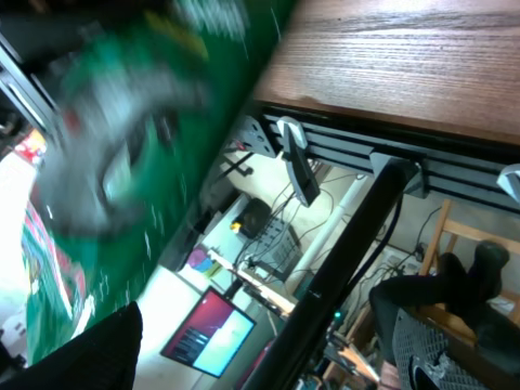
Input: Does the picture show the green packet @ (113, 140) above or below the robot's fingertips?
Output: above
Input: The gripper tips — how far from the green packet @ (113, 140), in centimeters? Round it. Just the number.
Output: 11
